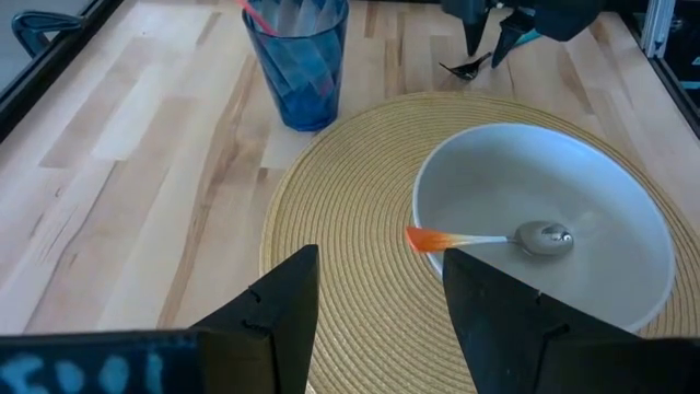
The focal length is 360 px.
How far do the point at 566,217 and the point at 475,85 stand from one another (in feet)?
0.625

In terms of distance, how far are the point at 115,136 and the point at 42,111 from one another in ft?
0.338

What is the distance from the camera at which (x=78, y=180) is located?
337mm

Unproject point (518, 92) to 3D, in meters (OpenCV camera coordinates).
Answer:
(0.193, -0.126, 0.410)

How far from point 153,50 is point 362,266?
0.395 metres

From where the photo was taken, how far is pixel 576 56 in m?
0.448

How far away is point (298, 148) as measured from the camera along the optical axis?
14.19 inches

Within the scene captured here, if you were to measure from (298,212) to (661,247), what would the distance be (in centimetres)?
26.7

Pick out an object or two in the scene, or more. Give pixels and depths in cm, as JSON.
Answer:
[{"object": "bowl", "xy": [613, 187], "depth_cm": 26.7}, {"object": "blue cup", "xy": [298, 60], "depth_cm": 29.4}]

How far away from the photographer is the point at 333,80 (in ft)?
1.087

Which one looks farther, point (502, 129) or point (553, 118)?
point (553, 118)

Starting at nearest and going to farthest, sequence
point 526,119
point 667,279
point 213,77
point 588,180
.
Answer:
point 667,279 < point 588,180 < point 526,119 < point 213,77

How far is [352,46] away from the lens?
0.457 metres

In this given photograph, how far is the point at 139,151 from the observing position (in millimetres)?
357

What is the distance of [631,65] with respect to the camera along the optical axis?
0.439 metres

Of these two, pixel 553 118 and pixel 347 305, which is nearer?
pixel 347 305

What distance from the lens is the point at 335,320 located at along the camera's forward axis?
26.4cm

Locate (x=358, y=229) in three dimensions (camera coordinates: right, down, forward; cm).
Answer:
(0.4, 2.5, 30.7)
